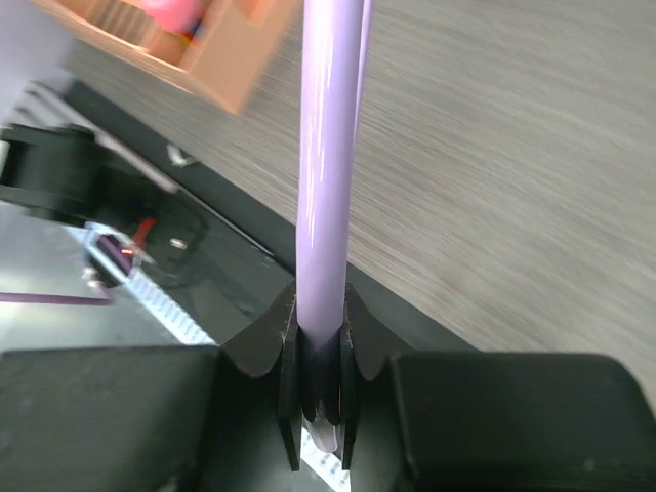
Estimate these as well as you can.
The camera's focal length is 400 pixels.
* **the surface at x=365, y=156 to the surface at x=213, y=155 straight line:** 17.7 centimeters
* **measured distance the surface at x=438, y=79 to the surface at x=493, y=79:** 4.8 centimeters
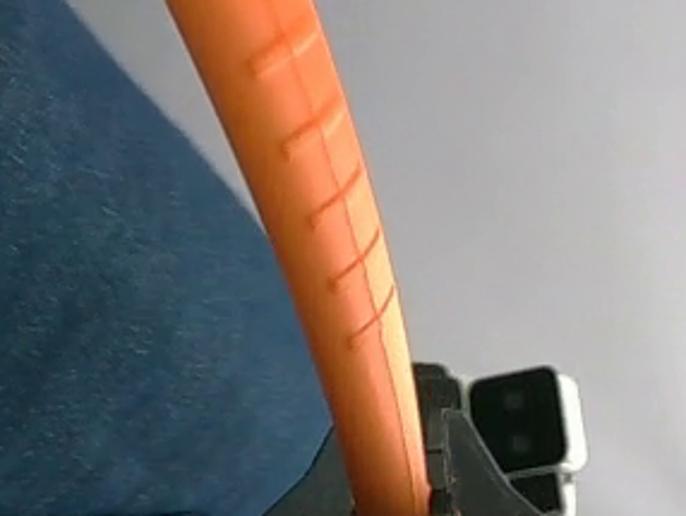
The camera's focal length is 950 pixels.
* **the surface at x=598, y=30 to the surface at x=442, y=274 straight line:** 25.0 centimeters
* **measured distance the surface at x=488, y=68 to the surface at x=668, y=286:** 26.0 centimeters
